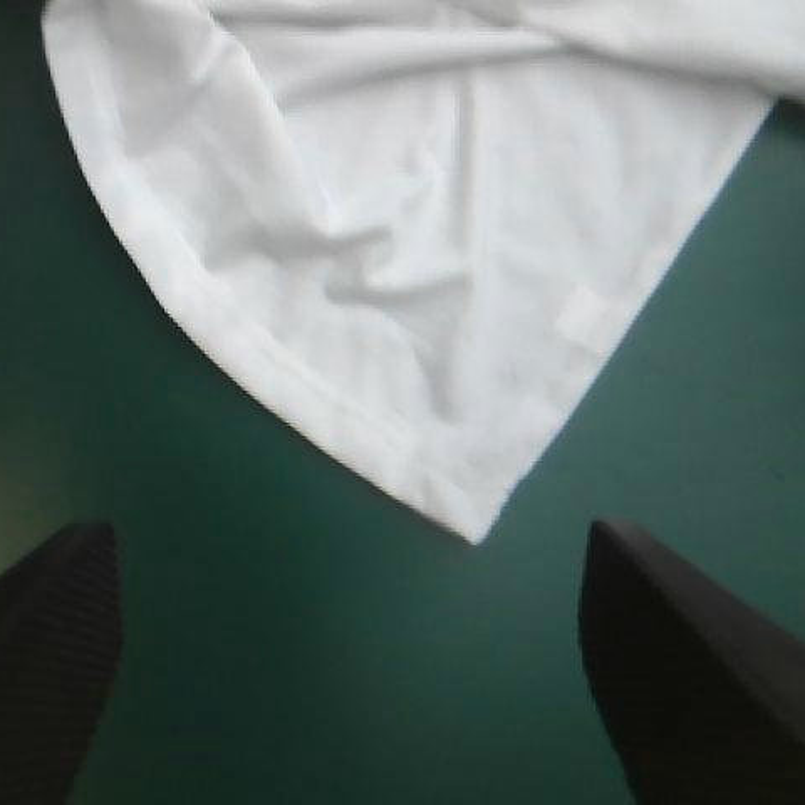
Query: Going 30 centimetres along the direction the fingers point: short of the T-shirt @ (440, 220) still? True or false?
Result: false
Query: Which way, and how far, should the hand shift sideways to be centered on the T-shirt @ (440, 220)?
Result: For the T-shirt @ (440, 220): 0.034 metres to the right.
